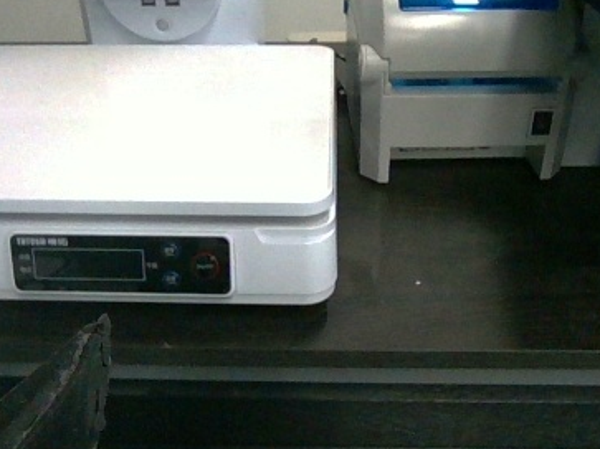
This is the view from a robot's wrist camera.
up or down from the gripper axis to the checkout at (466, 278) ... down
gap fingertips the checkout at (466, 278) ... 38.4cm
